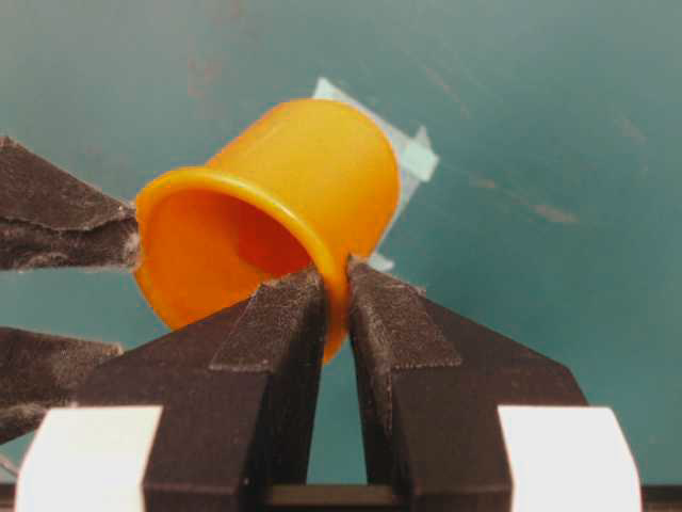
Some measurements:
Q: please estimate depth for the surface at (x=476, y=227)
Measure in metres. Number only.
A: 0.311
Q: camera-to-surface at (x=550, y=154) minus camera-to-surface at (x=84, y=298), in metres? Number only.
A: -0.116
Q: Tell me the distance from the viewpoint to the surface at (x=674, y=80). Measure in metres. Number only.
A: 0.258
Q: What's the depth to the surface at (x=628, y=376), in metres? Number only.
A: 0.306
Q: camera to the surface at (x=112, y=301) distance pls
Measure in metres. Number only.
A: 0.396
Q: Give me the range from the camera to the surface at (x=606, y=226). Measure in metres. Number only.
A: 0.286
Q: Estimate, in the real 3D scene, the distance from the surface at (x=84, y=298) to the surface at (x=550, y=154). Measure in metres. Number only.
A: 0.273
